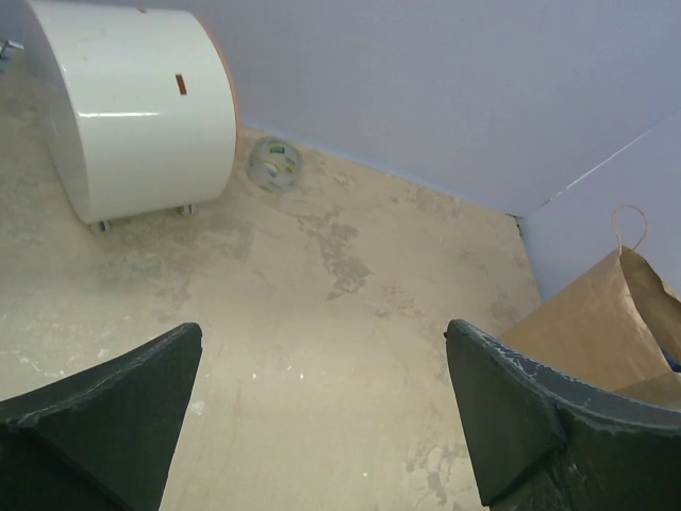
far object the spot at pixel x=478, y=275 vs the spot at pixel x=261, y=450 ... The spot at pixel x=478, y=275
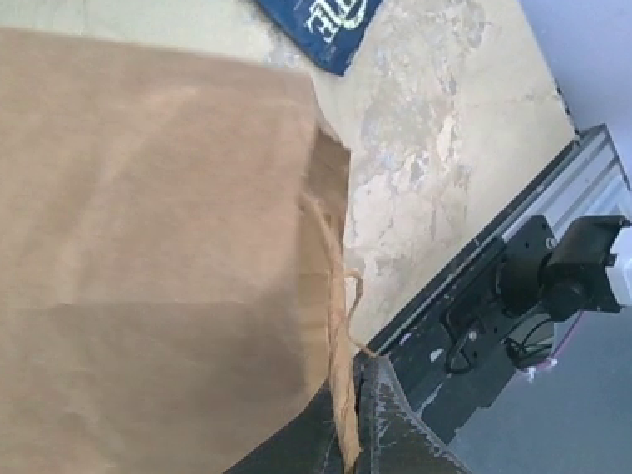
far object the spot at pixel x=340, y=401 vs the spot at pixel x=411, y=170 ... The spot at pixel x=411, y=170
